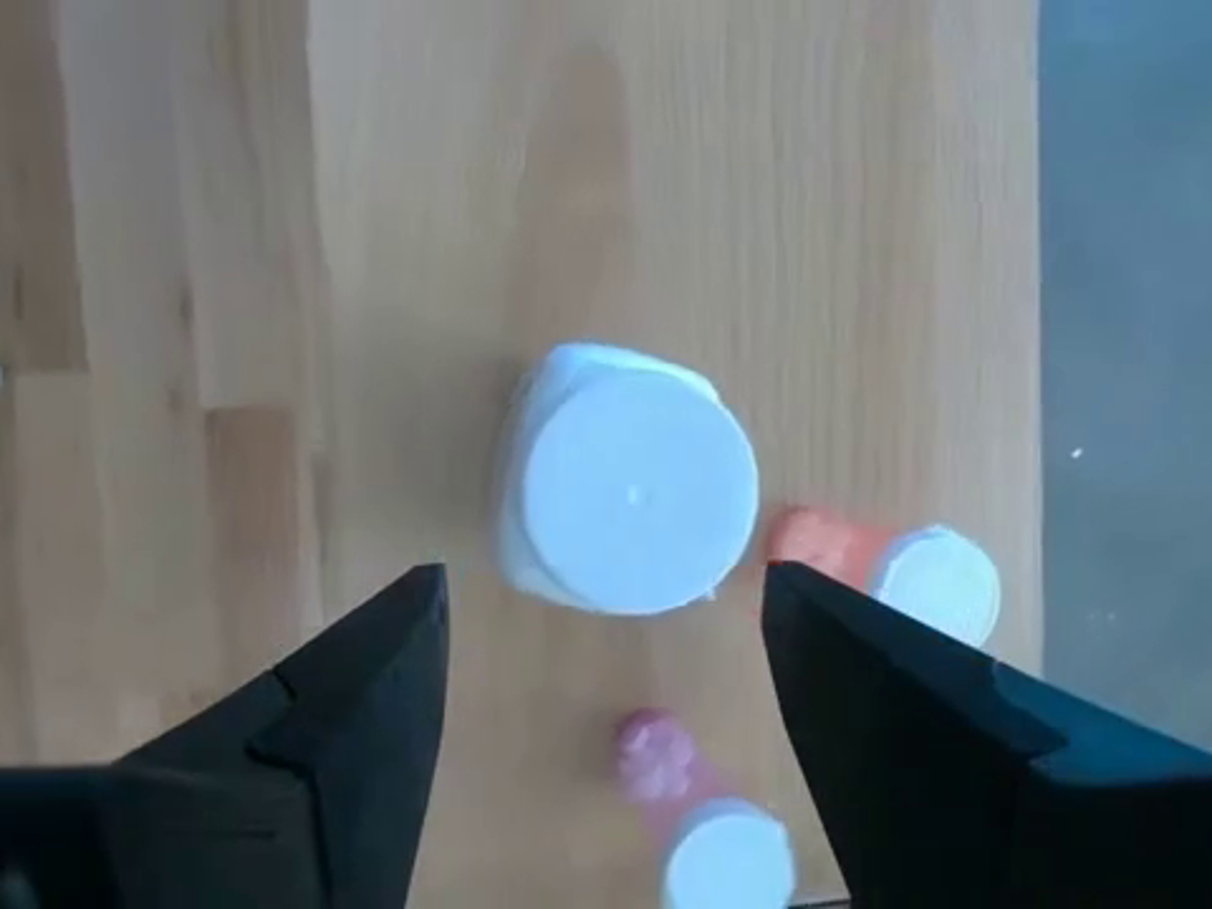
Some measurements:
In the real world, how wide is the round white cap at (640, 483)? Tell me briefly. Approximately 39 mm.
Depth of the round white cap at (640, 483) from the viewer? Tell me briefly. It's 130 mm away.
